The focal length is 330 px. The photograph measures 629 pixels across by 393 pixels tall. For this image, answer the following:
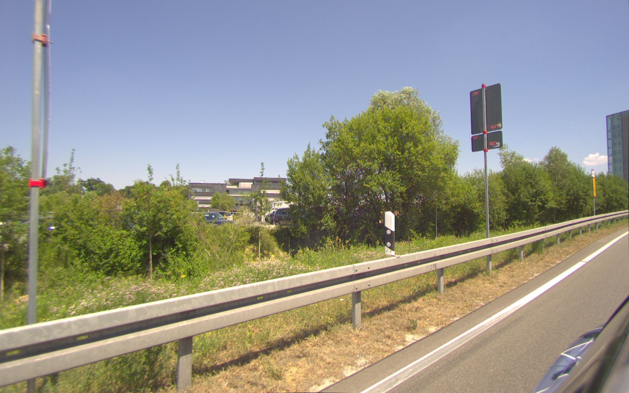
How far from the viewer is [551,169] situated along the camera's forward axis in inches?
1725

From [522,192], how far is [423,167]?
2247 centimetres

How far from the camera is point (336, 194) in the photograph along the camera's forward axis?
1998 cm

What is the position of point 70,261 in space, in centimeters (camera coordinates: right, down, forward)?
(-842, 232, 1143)

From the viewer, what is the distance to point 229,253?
15.2 metres

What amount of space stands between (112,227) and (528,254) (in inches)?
532

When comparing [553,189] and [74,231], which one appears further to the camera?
[553,189]

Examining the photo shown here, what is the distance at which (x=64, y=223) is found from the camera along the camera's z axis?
11519 mm

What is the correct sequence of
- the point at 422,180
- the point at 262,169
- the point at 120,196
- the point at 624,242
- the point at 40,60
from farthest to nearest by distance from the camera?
1. the point at 422,180
2. the point at 262,169
3. the point at 120,196
4. the point at 624,242
5. the point at 40,60

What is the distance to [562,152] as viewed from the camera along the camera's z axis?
43.3 meters

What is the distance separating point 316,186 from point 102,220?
9.67 metres

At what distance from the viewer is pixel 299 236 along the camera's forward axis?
17.8m

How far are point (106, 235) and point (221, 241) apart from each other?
5.25 metres

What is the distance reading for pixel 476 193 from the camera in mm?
27833

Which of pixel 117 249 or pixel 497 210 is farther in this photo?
pixel 497 210

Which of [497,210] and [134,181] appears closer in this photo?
[134,181]

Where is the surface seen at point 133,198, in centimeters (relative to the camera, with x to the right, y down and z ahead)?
(-723, 23, 1330)

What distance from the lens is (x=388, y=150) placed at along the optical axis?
19.4 m

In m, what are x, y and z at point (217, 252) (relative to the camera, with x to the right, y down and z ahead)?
(-4.35, 2.69, 15.15)

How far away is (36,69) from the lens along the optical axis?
7.15 feet

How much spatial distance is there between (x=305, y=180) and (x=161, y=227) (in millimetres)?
7239

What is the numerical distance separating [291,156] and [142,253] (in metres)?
8.64

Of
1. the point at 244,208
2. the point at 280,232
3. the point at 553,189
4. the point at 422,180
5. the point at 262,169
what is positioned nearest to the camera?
the point at 262,169
